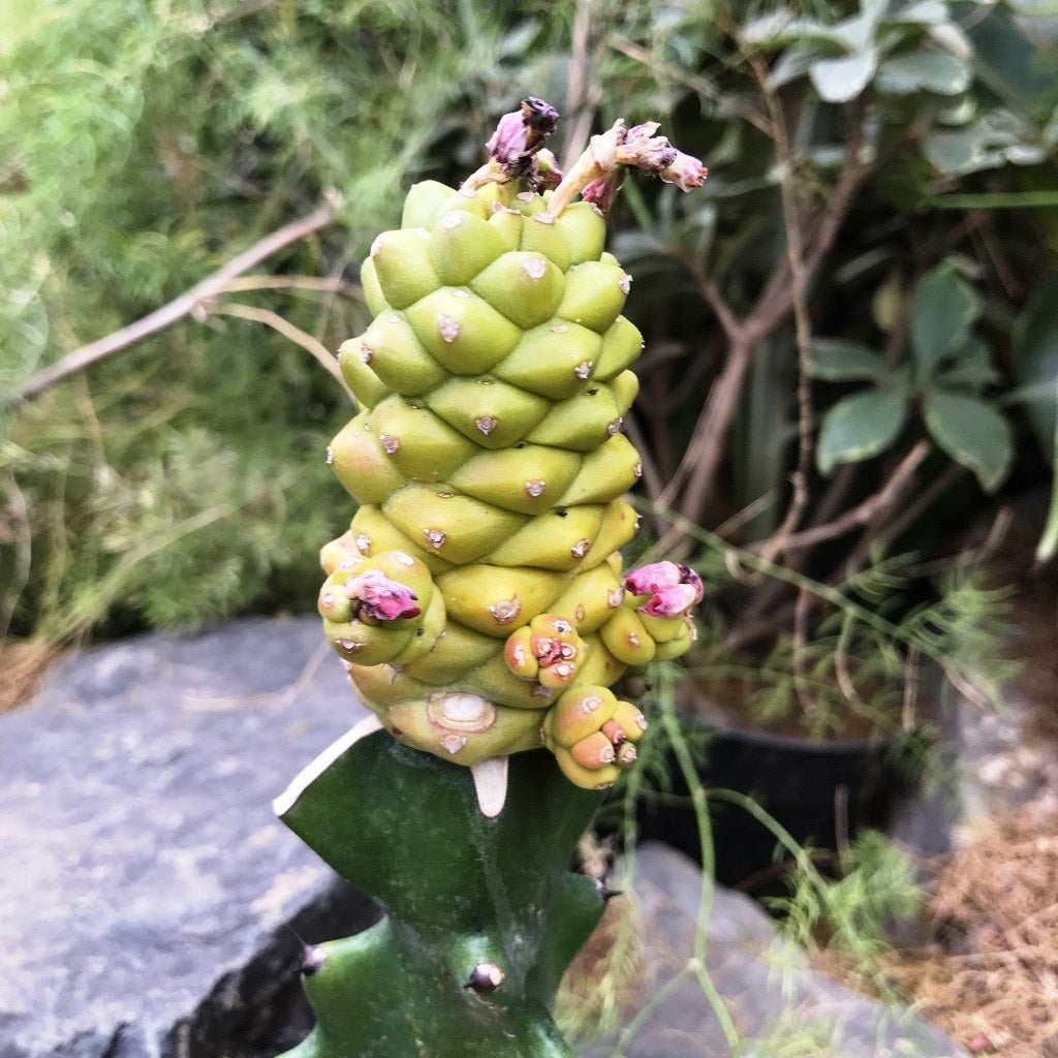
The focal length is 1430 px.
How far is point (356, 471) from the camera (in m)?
0.459
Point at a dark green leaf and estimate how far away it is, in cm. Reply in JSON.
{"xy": [940, 316], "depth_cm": 78.5}
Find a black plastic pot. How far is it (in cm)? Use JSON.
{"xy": [786, 796], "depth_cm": 85.3}
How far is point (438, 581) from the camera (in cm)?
45.9
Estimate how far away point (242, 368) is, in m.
0.872
